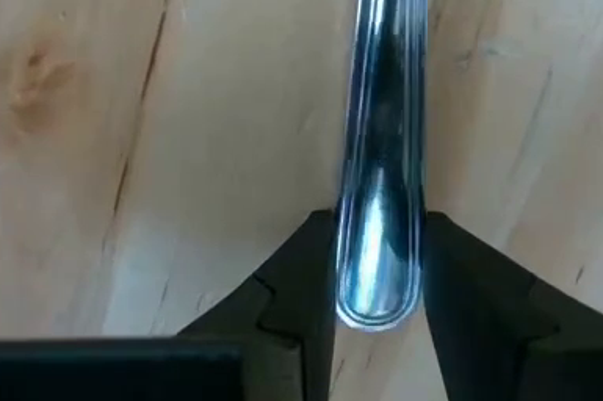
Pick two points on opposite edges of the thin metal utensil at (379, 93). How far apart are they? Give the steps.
Real size ≈ 1.4 cm
Edge pixels: (349, 92), (423, 95)
Size in the image = √((423 − 349)² + (95 − 92)²) = 74 px
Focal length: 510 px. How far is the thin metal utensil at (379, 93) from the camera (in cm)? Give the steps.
Depth = focal length × real size / size in the image = 510 × 1.4 / 74 = 9.6 cm
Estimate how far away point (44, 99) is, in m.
0.077
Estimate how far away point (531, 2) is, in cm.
9.1
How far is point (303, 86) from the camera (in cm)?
8.8
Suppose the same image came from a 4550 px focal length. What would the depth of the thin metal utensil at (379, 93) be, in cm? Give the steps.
Depth = focal length × real size / size in the image = 4550 × 1.4 / 74 = 86.1 cm
